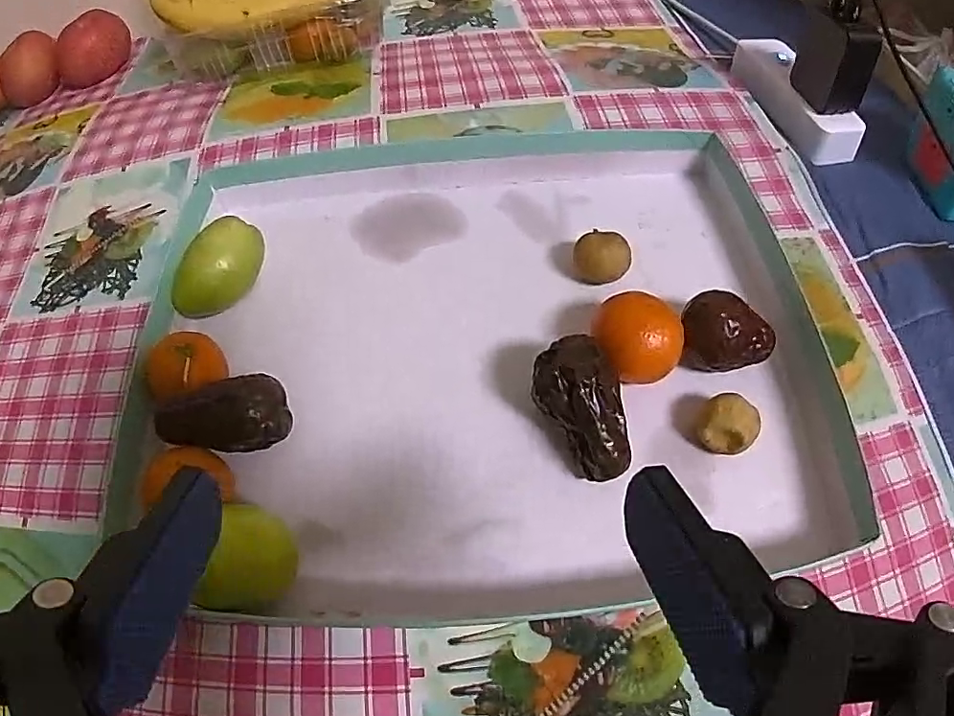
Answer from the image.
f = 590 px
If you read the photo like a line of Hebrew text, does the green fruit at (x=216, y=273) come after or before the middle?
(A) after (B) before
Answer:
(A) after
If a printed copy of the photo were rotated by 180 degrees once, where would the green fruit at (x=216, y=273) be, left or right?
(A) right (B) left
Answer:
(A) right
